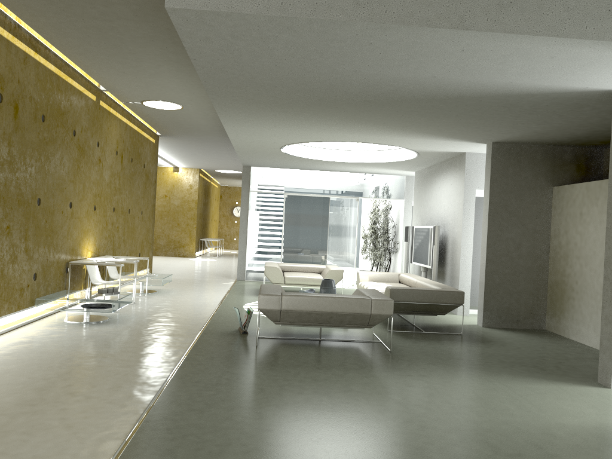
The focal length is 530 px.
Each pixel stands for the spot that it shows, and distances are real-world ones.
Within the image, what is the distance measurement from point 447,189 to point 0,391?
770cm

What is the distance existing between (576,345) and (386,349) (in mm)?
2634

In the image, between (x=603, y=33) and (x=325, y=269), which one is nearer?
(x=603, y=33)

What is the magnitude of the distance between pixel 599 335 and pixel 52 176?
709 cm

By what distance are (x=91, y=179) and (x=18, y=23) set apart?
2886mm

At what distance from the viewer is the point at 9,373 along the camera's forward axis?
430 cm

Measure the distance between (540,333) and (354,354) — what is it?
3.36m

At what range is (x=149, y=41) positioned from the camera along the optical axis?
5941 mm

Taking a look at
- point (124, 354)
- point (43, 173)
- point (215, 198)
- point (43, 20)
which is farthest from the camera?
point (215, 198)

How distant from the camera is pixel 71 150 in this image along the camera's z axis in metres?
7.26

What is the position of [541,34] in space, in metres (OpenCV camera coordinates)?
(1.61, -1.33, 3.63)

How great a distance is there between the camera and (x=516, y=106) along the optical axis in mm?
5567

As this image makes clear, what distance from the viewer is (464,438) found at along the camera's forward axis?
342 centimetres

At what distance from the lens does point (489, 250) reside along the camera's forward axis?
25.3 feet

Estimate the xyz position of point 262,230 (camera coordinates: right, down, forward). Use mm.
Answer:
(-1038, 35, 12519)

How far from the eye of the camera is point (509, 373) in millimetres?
5121

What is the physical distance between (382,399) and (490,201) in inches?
177

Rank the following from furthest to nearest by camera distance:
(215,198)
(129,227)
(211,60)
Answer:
(215,198) → (129,227) → (211,60)

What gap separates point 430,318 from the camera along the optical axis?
8294 mm

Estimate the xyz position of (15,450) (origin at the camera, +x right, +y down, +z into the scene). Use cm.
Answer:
(-159, 121, 290)

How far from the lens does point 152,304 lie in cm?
820

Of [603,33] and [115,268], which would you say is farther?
[115,268]

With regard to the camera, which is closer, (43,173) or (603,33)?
(603,33)
